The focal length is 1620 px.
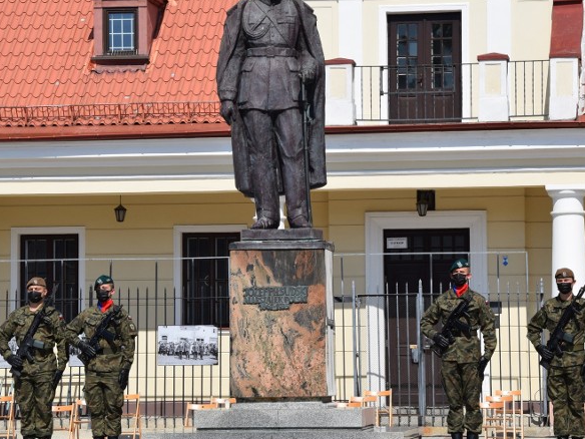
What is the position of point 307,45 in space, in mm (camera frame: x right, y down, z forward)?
(121, -1452, 13547)

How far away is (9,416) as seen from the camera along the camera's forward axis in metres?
19.1

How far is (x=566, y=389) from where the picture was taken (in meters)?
13.8

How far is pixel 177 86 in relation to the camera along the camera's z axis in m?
22.9

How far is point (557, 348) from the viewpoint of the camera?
1388 centimetres

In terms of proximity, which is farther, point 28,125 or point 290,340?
point 28,125

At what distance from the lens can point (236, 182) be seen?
1366 cm

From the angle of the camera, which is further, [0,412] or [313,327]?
[0,412]

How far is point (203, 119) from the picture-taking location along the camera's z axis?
2188 cm

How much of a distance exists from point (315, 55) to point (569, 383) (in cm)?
353

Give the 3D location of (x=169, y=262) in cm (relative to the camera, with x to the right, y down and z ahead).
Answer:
(-173, 60, 2281)

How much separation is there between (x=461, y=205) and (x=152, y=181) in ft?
14.0

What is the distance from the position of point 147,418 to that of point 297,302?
26.1 ft

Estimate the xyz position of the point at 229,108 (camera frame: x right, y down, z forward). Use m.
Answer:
(-0.52, -0.92, 13.41)

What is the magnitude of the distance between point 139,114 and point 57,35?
2.69 meters

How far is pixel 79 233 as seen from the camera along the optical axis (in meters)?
23.2

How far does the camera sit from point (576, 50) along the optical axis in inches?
826

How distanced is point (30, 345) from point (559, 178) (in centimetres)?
869

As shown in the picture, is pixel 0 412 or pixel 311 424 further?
pixel 0 412

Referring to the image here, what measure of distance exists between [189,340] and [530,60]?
5924mm

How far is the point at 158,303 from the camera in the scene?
74.3ft
